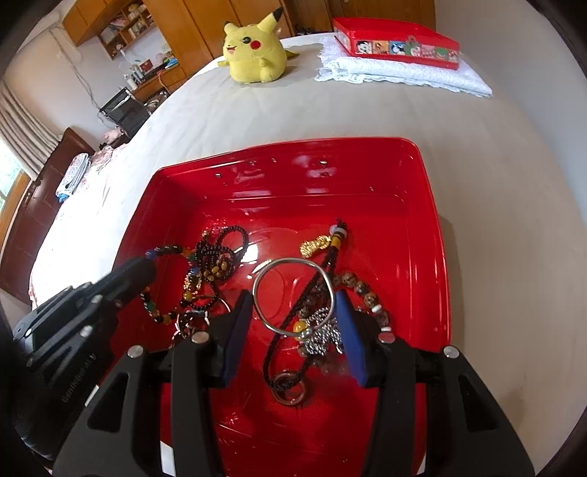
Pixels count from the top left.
**Question:** For this image, is point (385, 162) less than 35 cm away from the camera? Write 1 for yes and 0 for no.
**Answer:** 1

**Question:** Guess how far the yellow Pikachu plush at (255, 50) is from the lens. Measure in centimeters. No need to be exact. Leave out the unit.
**Answer:** 30

**Question:** Depth estimate for point (355, 165), please. Measure in centimeters. No need to be exact. Leave out the unit.
**Answer:** 17

**Question:** What depth would a depth sensor at the camera report for the gold charm at (316, 244)? Measure in centimeters. No need to be exact. Leave out the unit.
**Answer:** 19

